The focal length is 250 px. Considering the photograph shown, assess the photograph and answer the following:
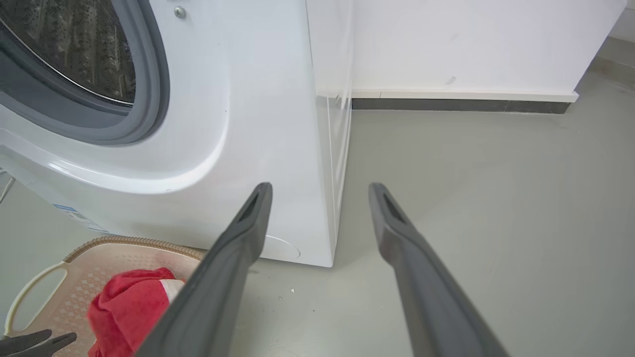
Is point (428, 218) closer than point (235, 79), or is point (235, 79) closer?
point (235, 79)

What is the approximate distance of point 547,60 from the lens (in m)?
0.644

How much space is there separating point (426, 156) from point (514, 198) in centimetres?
22.7

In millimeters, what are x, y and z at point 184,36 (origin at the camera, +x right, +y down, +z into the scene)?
(-109, -115, 198)

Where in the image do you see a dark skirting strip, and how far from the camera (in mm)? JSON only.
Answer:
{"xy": [462, 104], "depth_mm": 781}

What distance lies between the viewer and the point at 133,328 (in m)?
0.329

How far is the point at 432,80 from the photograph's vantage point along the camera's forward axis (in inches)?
29.62

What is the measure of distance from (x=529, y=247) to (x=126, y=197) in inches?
29.87

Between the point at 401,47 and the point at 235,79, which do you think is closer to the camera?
the point at 235,79

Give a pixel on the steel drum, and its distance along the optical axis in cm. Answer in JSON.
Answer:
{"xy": [74, 50], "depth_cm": 47.0}

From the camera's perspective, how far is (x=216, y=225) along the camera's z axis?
40.9 centimetres

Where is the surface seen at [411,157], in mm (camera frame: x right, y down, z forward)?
(270, -50, 688)

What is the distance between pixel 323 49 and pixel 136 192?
35.4cm

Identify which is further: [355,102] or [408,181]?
[355,102]

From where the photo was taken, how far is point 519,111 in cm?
76.0

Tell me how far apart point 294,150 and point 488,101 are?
794 millimetres

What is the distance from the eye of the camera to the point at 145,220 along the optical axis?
45.2cm

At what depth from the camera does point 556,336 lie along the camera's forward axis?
375mm

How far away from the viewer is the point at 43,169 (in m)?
0.376
